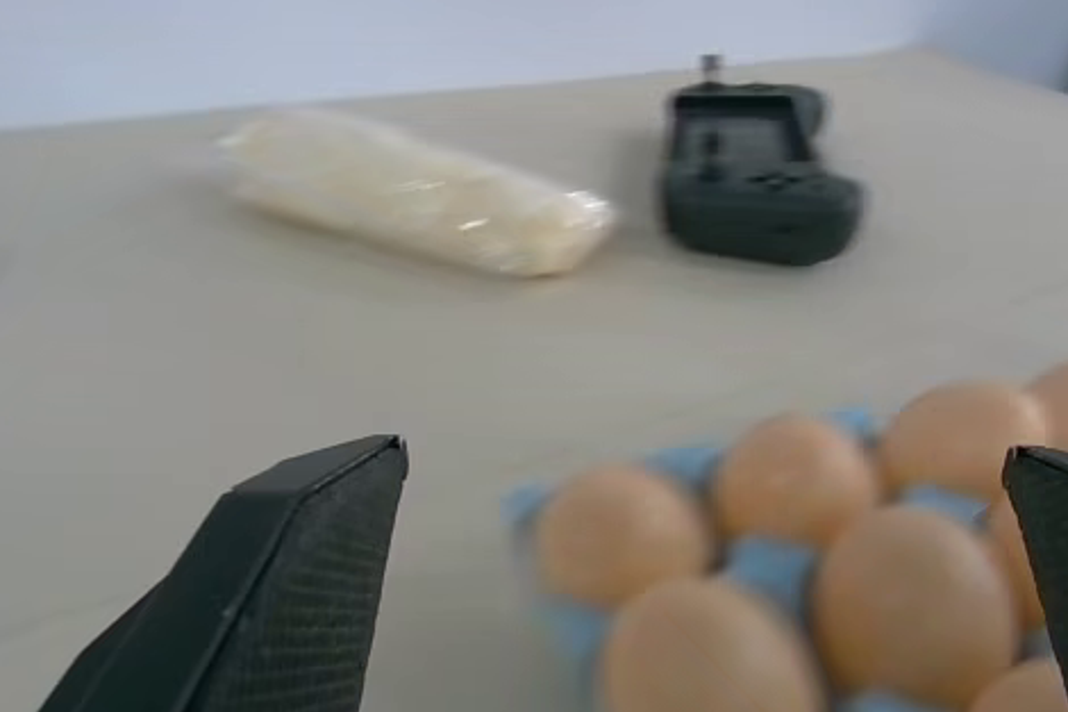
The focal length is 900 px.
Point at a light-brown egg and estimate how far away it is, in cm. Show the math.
Position in the image: (914, 617)
Endpoints: (815, 589), (1017, 620)
Size in the image = √((1017 - 815)² + (620 - 589)²) = 204 px
Actual size ≈ 3.9 cm
Depth = focal length × actual size / size in the image = 900 × 3.9 / 204 = 17.2 cm
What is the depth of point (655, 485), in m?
0.20
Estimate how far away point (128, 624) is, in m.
0.06
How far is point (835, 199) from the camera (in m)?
0.39
